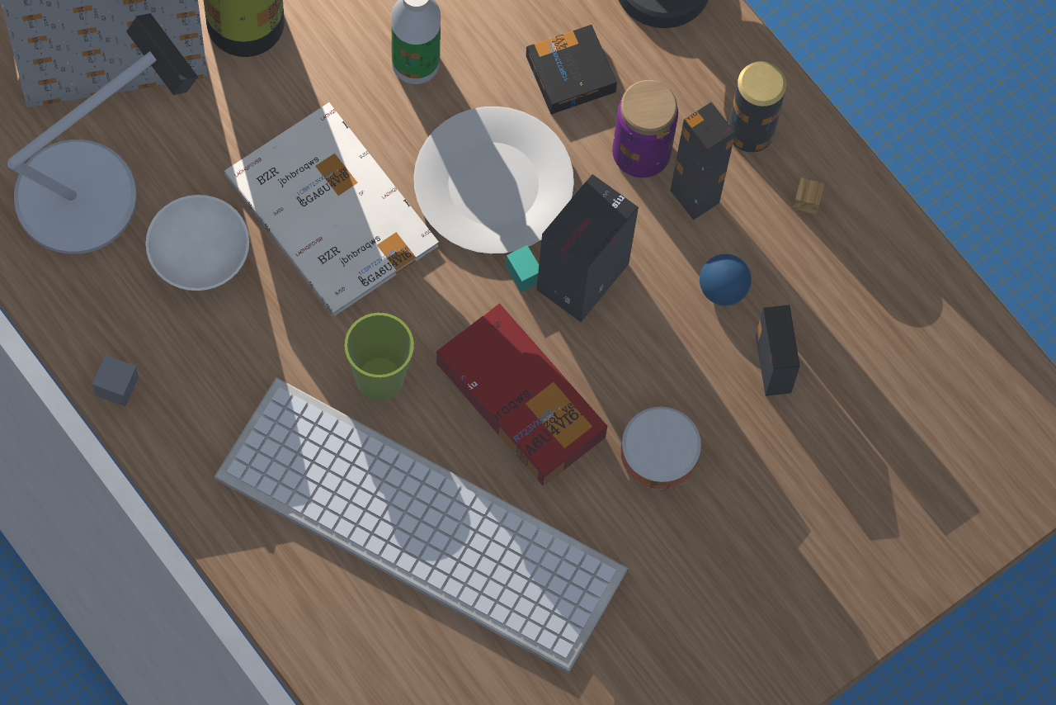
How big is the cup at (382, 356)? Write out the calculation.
Actual size: about 9.4 cm
Edges: (369, 314), (395, 394)
Size in pixels = sqrt((395 - 369)^2 + (394 - 314)^2) = 84 px
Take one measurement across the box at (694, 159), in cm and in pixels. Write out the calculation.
Actual size: about 5.6 cm
Edges: (676, 156), (726, 166)
Size in pixels = sqrt((726 - 676)^2 + (166 - 156)^2) = 51 px
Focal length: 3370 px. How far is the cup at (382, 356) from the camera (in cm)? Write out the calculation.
Depth = focal length * actual size / size in pixels = 3370 * 9.4 / 84 = 377.1 cm
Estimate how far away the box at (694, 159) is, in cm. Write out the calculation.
Depth = focal length * actual size / size in pixels = 3370 * 5.6 / 51 = 370.0 cm
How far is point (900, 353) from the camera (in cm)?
369.8
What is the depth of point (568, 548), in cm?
359.3
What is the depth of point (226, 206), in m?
3.703
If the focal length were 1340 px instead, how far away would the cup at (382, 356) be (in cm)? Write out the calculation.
Depth = focal length * actual size / size in pixels = 1340 * 9.4 / 84 = 150.0 cm
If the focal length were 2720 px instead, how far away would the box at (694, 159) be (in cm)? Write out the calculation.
Depth = focal length * actual size / size in pixels = 2720 * 5.6 / 51 = 298.7 cm
